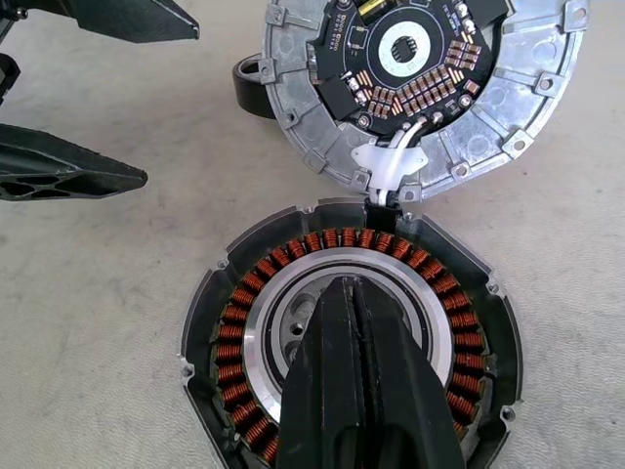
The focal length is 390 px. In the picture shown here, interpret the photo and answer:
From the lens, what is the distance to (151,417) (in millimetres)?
114

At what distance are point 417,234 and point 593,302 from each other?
0.060m

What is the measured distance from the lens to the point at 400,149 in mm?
118

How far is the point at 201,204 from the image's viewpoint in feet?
0.536

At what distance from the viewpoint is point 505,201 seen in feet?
0.497

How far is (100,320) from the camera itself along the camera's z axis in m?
0.134

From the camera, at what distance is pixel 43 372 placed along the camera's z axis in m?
0.124

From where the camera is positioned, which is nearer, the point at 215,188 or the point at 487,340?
the point at 487,340

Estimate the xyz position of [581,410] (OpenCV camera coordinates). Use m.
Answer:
(0.076, 0.049, 0.105)

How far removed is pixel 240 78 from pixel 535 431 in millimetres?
173

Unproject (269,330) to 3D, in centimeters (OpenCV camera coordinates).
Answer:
(-1.1, 2.9, 11.4)

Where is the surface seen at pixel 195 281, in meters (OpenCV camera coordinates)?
(-0.041, 0.017, 0.140)

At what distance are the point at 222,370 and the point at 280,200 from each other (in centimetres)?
7.5

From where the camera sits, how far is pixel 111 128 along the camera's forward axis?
0.205 meters

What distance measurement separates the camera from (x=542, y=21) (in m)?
0.099

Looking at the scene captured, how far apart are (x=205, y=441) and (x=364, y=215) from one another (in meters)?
0.084

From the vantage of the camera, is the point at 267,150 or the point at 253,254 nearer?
the point at 253,254

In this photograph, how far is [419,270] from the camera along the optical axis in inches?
4.77

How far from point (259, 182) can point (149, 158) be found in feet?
0.194

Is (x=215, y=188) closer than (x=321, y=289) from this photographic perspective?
No
